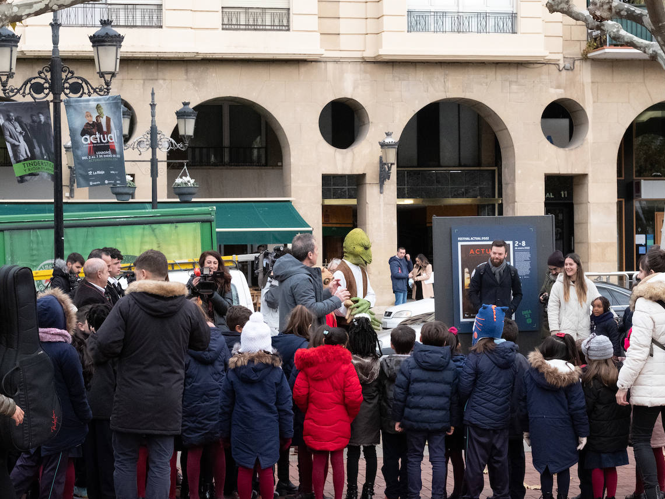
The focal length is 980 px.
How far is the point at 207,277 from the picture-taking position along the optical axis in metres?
9.16

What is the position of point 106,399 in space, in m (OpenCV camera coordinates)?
(-1.73, 1.15, 7.55)

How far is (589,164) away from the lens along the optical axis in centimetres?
2627

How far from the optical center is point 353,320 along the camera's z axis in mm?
8801

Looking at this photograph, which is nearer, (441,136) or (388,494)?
(388,494)

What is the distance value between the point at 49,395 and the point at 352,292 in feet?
15.1

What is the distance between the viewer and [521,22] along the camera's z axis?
25.2 meters

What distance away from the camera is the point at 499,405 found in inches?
301

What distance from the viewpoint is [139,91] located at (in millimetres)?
24248

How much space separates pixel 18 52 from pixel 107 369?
57.4 ft

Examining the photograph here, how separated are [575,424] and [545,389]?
0.34m

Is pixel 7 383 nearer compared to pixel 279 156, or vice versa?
pixel 7 383

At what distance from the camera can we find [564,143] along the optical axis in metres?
28.1

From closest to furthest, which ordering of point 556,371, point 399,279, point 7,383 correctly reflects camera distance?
point 7,383, point 556,371, point 399,279

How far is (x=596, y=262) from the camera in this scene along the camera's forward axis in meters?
26.3

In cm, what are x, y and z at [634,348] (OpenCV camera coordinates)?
(228, 74, 739)

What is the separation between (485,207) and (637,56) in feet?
19.9

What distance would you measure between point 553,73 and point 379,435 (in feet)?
64.6

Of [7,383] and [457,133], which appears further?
[457,133]

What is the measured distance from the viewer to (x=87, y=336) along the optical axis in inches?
303

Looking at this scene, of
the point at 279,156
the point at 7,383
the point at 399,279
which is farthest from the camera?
the point at 279,156

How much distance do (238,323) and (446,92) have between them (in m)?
18.6

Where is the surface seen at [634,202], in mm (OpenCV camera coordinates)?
(8771, -1353, 28430)
